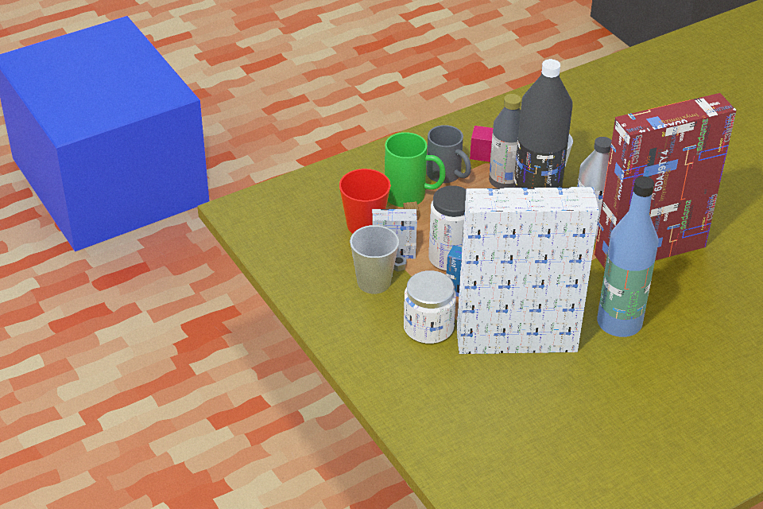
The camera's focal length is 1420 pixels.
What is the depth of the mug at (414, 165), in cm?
261.7
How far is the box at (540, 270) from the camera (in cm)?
224.7
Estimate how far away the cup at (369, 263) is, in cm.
245.3
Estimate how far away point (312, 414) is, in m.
3.194
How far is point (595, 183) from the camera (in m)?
2.438
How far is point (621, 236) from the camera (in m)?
2.234
